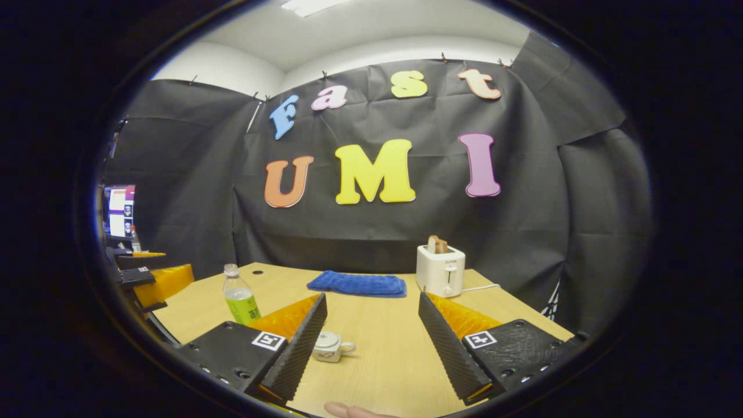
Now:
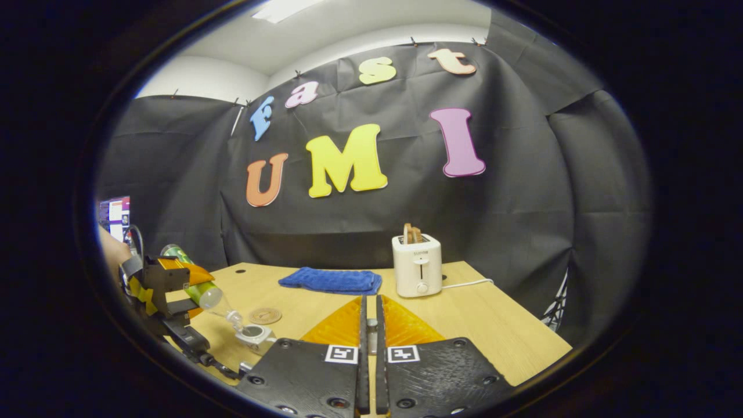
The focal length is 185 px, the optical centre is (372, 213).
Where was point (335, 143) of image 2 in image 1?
[366, 153]
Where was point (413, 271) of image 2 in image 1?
[442, 277]
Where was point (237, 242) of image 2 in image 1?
[249, 241]
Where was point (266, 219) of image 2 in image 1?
[287, 220]
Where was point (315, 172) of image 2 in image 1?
[344, 179]
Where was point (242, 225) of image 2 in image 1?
[258, 224]
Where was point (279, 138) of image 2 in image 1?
[303, 140]
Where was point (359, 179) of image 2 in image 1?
[388, 191]
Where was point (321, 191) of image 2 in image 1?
[349, 199]
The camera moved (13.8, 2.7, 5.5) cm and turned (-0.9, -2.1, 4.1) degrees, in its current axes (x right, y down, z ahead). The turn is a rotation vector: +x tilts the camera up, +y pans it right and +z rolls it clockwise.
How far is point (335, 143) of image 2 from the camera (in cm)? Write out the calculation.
In image 1: (366, 153)
Lens distortion: too large to triangulate
Depth by eye ≈ 74.4 cm
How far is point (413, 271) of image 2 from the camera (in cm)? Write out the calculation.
In image 1: (442, 277)
Lens distortion: too large to triangulate
Depth by eye ≈ 43.2 cm
